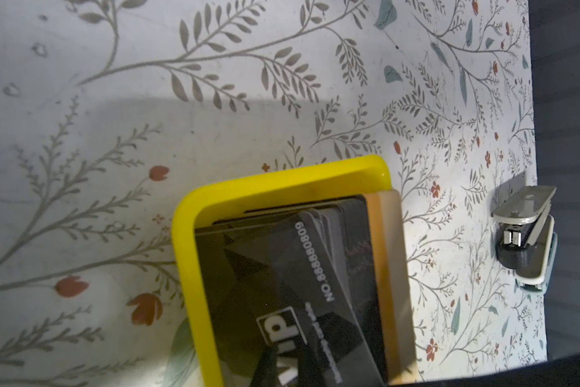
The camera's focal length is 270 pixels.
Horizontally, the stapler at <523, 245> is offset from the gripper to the right.
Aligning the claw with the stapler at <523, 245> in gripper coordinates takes 10.5 in to the right and 3.3 in down.
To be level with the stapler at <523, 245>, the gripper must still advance 7.4 in.
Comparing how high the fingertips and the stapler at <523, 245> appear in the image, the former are lower.
